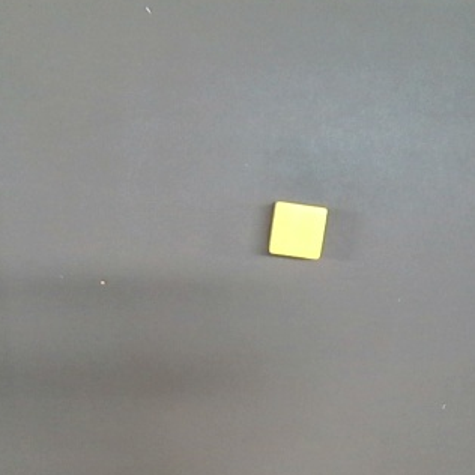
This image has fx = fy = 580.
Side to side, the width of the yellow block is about 51mm.
